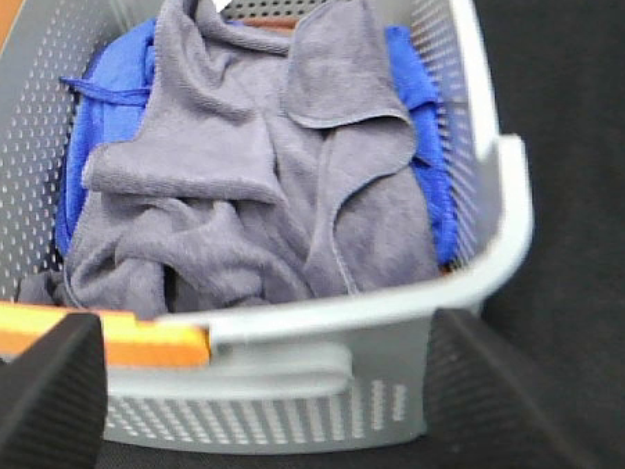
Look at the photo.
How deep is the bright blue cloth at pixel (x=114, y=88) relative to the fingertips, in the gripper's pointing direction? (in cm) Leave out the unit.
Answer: 35.1
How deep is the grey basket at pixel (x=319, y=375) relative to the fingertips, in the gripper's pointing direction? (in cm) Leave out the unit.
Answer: 12.4
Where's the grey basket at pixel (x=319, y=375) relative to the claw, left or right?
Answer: right
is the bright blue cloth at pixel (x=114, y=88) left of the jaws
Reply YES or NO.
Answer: YES
